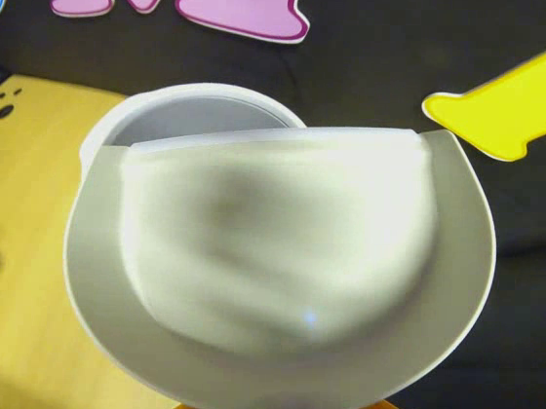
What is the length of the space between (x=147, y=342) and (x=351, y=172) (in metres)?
0.146

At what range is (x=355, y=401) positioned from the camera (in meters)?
0.091

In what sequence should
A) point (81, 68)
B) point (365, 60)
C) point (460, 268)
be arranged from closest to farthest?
point (460, 268) → point (365, 60) → point (81, 68)

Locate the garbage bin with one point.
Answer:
[194, 115]

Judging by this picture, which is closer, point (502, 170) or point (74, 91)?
point (502, 170)

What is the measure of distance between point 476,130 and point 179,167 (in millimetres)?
306

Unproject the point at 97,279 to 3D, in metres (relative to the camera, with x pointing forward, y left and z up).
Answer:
(0.135, 0.089, -0.040)

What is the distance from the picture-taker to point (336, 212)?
0.168 meters

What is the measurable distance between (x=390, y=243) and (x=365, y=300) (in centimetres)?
3.7

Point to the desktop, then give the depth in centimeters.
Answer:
[17, 274], 30.9 centimeters

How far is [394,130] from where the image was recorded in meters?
0.175

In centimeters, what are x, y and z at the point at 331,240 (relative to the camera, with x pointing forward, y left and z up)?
(16.3, -3.2, -2.1)

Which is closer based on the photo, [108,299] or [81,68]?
[108,299]

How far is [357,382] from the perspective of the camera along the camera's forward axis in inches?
4.13

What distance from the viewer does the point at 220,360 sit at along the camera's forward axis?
5.11 inches

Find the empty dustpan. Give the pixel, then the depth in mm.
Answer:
(281, 265), 160 mm

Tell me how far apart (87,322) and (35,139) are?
47.8cm

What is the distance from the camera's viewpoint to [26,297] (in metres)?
0.303

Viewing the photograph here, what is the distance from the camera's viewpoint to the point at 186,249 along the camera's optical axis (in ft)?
0.541

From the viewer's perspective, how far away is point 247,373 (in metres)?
0.122
